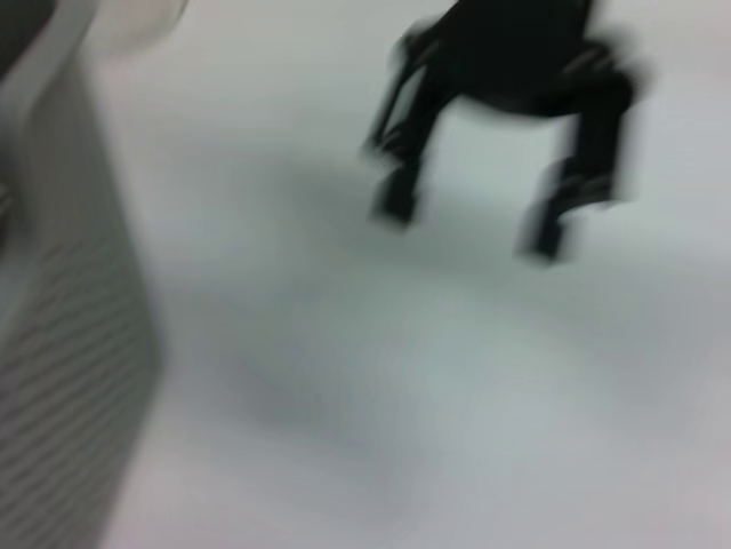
### Of the two, the spot at pixel column 169, row 24 and the spot at pixel column 238, row 264, which one is farther back? Answer in a sentence.
Between the spot at pixel column 169, row 24 and the spot at pixel column 238, row 264, the one lying at greater depth is the spot at pixel column 169, row 24.

### Distance from the spot at pixel column 169, row 24 to the spot at pixel column 536, row 492? (in inches) Answer in a sentence.
The real-world distance between the spot at pixel column 536, row 492 and the spot at pixel column 169, row 24 is approximately 14.9 inches.

### Range to the spot at pixel column 91, row 493? (in inches) Answer in a sentence.
The camera is separated from the spot at pixel column 91, row 493 by 9.7 inches.

### What's the extra depth of the spot at pixel column 163, row 120 beyond the spot at pixel column 536, row 492? (in inches) Answer in a sentence.
The spot at pixel column 163, row 120 is more remote from the camera than the spot at pixel column 536, row 492 by 4.7 inches.

### Depth to the spot at pixel column 146, row 343, please. (in inches) Answer in a sentence.
The camera is separated from the spot at pixel column 146, row 343 by 10.8 inches.

### From the spot at pixel column 163, row 120, how far is the spot at pixel column 91, row 493? (in inches) Answer in a sentence.
The estimated distance from the spot at pixel column 91, row 493 to the spot at pixel column 163, row 120 is 9.7 inches.

### distance camera the spot at pixel column 168, row 53
(in inches) Answer in a sentence.
Seen from the camera, the spot at pixel column 168, row 53 lies at a depth of 18.2 inches.

